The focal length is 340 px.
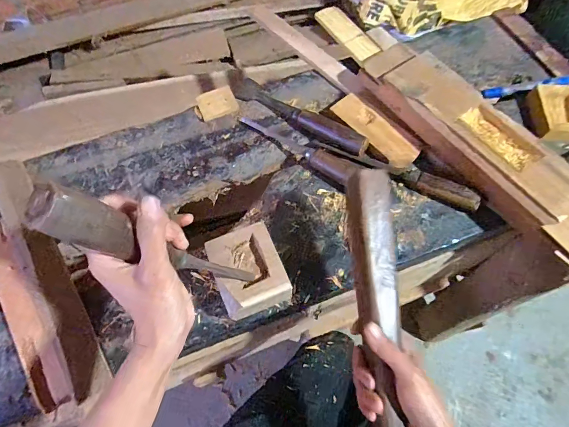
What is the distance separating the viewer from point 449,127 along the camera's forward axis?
50.3 centimetres

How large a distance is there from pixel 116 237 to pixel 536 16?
149.4cm

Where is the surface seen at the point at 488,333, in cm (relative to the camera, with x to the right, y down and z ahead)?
(60.7, 36.1, 106.4)

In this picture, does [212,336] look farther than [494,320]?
No

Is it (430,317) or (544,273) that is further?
(430,317)

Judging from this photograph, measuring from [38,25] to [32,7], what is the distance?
5.6 cm

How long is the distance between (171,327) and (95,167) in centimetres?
40.6

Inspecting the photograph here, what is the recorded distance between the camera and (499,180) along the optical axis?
47.5 centimetres

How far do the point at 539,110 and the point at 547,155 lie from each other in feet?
0.451

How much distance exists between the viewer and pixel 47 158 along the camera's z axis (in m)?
0.567

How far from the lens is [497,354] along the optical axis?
41.30 inches

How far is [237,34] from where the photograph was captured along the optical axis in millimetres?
1224

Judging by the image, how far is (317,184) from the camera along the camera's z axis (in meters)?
0.545

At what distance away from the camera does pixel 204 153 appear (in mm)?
568

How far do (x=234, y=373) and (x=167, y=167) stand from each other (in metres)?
0.438

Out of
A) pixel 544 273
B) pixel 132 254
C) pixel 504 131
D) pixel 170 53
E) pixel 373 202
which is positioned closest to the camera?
pixel 132 254

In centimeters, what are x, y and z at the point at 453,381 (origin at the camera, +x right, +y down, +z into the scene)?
(48.6, 48.5, 101.7)

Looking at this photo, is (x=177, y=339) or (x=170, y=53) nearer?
(x=177, y=339)

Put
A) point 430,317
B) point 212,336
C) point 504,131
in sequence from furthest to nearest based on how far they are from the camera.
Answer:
point 430,317
point 504,131
point 212,336

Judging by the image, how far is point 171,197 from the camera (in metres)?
0.543

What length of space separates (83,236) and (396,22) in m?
1.143

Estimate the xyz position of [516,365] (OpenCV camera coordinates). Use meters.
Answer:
(0.674, 0.443, 1.037)

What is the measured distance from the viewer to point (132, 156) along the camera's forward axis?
0.566 meters
